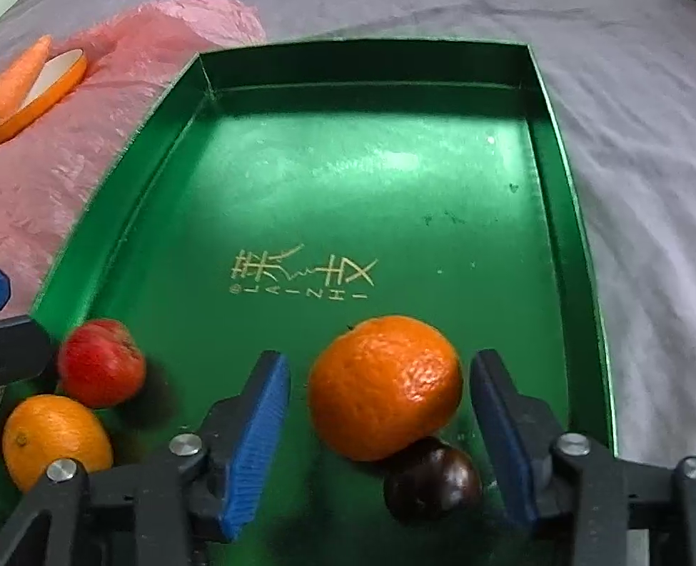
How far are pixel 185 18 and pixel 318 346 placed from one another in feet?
1.009

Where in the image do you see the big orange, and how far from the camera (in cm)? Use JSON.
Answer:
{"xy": [385, 385], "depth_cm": 11.3}

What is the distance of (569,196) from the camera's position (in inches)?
6.00

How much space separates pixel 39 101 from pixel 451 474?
0.446m

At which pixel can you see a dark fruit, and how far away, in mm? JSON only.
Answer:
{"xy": [432, 482], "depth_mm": 111}

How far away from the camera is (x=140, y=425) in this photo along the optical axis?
15.2cm

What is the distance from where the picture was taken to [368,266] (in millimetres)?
181

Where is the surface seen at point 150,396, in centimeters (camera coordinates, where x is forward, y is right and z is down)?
(15.9, -7.9, 4.6)

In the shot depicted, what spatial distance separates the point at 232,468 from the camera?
0.076 meters

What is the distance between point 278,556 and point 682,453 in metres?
0.139

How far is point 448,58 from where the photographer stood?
0.236 metres

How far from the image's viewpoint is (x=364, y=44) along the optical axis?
9.41 inches

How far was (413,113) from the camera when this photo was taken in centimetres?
23.6

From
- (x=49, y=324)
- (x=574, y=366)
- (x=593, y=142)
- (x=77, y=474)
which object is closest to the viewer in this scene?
(x=77, y=474)

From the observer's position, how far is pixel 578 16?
292mm

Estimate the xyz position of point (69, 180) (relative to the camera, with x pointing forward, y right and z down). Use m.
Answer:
(0.234, -0.178, -0.060)

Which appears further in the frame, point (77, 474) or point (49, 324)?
point (49, 324)

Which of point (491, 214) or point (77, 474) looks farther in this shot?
point (491, 214)

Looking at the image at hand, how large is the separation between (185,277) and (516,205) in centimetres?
15.4
